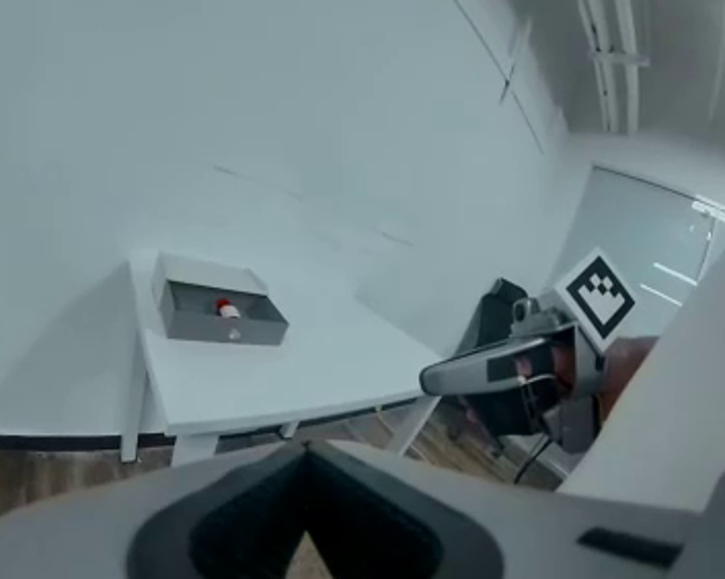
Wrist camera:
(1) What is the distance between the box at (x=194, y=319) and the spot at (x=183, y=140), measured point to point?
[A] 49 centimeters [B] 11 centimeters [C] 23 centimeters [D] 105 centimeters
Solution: [A] 49 centimeters
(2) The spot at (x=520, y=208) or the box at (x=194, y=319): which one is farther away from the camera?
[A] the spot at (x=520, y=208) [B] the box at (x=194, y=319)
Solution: [A] the spot at (x=520, y=208)
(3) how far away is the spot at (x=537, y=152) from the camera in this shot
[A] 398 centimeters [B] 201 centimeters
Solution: [B] 201 centimeters
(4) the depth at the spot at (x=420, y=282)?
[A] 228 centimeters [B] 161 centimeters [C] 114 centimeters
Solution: [B] 161 centimeters
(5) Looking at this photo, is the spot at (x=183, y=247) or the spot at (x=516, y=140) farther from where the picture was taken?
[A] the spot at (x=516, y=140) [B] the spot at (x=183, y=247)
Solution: [A] the spot at (x=516, y=140)
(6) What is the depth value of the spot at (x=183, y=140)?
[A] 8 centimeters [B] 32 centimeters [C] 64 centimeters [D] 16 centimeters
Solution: [C] 64 centimeters
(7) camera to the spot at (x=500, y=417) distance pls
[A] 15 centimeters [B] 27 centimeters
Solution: [B] 27 centimeters
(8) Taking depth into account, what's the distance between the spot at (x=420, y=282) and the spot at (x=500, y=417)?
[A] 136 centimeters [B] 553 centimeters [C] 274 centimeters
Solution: [A] 136 centimeters
